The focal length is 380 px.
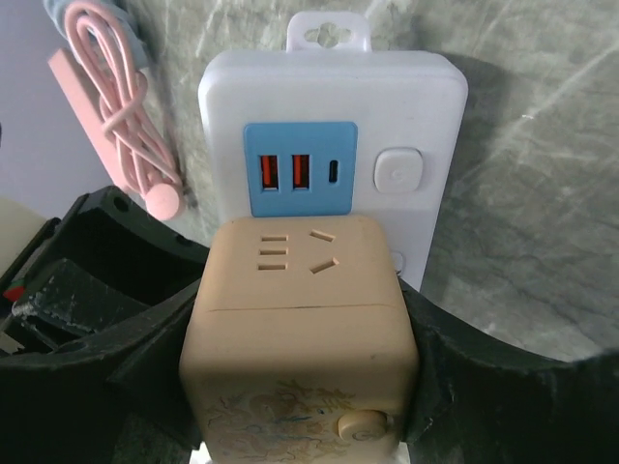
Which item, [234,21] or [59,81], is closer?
[234,21]

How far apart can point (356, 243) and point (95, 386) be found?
0.074 meters

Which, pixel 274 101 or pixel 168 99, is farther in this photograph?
pixel 168 99

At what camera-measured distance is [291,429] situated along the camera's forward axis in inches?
3.71

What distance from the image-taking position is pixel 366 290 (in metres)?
0.098

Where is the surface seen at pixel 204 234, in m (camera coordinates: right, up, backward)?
(-0.120, -0.004, -0.406)

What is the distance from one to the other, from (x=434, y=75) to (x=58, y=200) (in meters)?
0.697

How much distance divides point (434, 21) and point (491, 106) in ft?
0.113

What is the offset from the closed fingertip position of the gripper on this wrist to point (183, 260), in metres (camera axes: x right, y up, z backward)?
(-0.058, 0.004, -0.030)

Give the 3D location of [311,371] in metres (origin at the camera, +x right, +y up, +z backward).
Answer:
(-0.001, -0.031, -0.084)

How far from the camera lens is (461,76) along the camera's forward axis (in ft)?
0.345

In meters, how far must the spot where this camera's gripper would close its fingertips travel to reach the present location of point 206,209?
0.246

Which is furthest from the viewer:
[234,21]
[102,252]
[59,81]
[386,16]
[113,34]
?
[59,81]

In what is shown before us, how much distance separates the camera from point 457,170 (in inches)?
5.55

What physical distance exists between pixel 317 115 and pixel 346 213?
3.5 cm

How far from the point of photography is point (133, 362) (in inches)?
2.97

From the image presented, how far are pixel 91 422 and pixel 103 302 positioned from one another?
0.079m

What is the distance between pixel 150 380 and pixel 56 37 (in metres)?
0.583

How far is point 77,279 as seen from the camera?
130 millimetres

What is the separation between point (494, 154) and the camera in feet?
0.419

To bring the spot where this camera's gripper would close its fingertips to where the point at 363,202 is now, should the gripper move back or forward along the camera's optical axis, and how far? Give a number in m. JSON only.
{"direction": "back", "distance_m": 0.024}

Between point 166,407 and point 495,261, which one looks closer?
point 166,407

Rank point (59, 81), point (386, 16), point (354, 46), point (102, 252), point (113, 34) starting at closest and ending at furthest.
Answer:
point (354, 46), point (386, 16), point (102, 252), point (113, 34), point (59, 81)

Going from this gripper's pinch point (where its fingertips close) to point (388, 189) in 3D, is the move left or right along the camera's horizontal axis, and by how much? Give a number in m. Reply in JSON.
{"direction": "right", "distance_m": 0.028}

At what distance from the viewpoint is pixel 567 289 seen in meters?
0.126

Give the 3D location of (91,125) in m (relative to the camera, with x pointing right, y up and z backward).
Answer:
(-0.257, 0.120, -0.427)

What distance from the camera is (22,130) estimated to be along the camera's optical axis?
531mm
